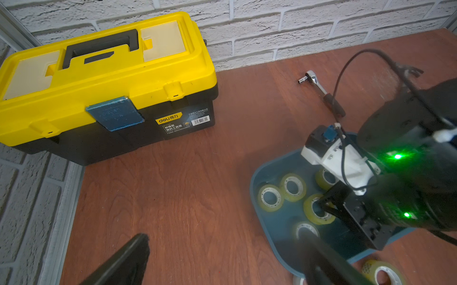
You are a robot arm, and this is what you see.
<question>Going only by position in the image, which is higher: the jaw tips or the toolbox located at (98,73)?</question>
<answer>the toolbox located at (98,73)</answer>
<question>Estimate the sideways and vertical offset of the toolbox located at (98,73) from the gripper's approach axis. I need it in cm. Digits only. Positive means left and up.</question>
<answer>19.5, 7.0</answer>
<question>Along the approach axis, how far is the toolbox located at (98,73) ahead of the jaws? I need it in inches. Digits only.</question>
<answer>8.1</answer>
